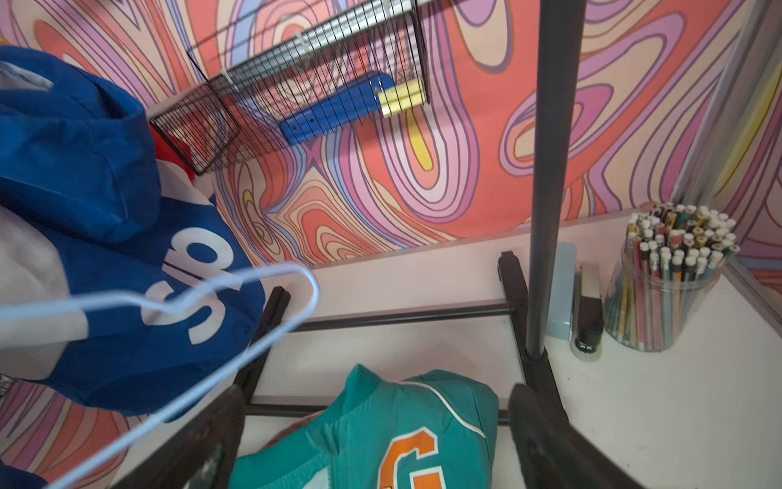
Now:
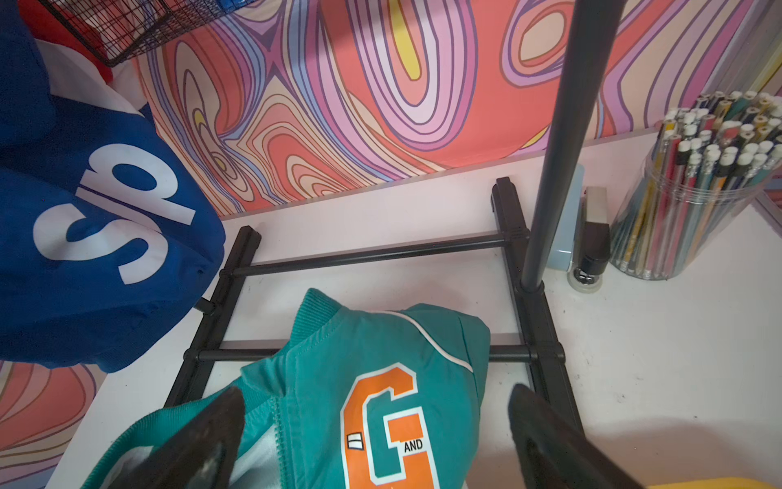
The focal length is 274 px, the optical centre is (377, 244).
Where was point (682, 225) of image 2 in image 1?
[659, 306]
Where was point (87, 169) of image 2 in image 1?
[169, 248]
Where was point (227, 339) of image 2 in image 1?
[257, 393]
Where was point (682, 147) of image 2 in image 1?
[642, 247]
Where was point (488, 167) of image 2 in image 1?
[494, 239]
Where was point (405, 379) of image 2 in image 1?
[428, 441]
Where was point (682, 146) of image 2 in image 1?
[642, 247]
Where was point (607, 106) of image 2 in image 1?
[595, 190]
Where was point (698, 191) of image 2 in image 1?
[663, 281]
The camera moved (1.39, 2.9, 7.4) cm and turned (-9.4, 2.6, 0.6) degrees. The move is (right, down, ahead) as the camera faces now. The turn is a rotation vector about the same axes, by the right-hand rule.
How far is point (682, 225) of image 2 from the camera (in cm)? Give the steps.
In image 1: (659, 306)
Lens distortion: small
Corrected for the turn = (659, 306) rotated by (9.4, -2.6, -0.6) degrees = (629, 256)
Shift in x = 629 - 682 = -53 px
Pixels from centre = 629 - 377 = 252 px
Depth = (focal length * move right - pixels from centre * move ahead) / shift = (274 * 1.39 - 252 * 7.4) / (-53) = (380.86 - 1864.8) / (-53) = -1483.94 / (-53) = 28.0 cm
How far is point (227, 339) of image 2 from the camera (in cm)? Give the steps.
In image 1: (257, 393)
Lens distortion: small, but non-square pixels can throw off triangulation
Depth ≈ 52.5 cm
